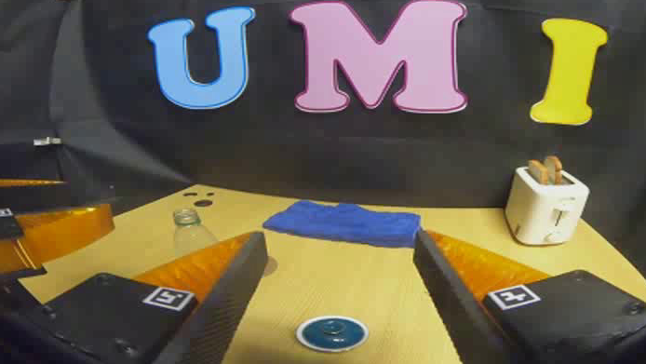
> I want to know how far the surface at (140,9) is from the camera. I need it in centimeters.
It's roughly 64.4 cm from the lens.
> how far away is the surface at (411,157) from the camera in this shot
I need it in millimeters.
I'd estimate 668 mm.
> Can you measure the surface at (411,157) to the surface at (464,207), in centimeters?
Looks like 21.7 cm.
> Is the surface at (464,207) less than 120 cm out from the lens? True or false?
true
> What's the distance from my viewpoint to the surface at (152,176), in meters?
Maybe 0.866 m.
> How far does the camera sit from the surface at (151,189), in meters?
The surface at (151,189) sits about 0.870 m away.
